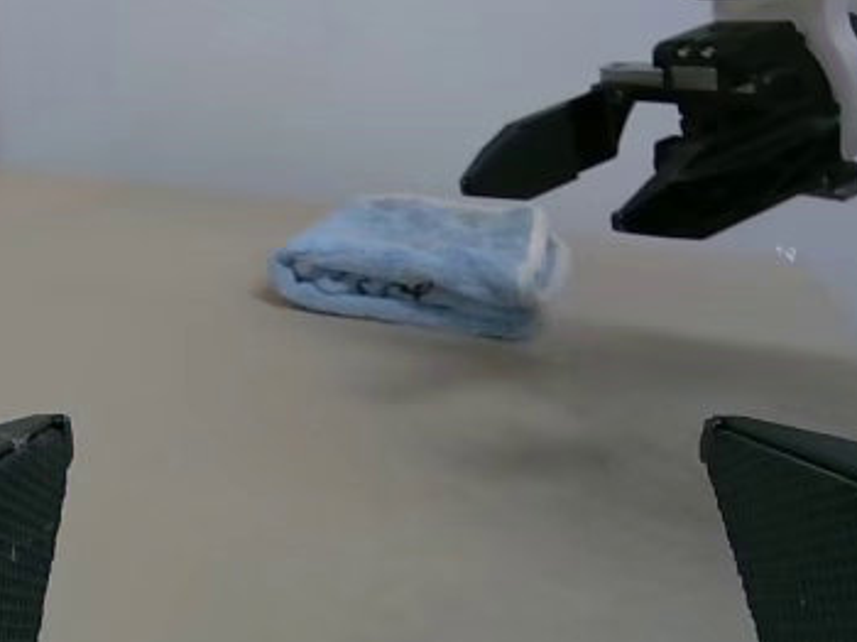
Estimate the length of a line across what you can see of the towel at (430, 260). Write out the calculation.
True size ≈ 14.9 cm
Edge pixels: (290, 243), (564, 277)
Size in pixels = sqrt((564 - 290)^2 + (277 - 243)^2) = 276 px
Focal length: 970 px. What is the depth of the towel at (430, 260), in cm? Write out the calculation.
Distance from the camera = focal length * true size / size in pixels = 970 * 14.9 / 276 = 52.4 cm
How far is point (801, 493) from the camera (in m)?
0.09
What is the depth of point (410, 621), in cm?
26.1
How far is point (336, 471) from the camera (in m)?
0.34
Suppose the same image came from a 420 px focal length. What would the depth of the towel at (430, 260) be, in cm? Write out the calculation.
Distance from the camera = focal length * true size / size in pixels = 420 * 14.9 / 276 = 22.7 cm
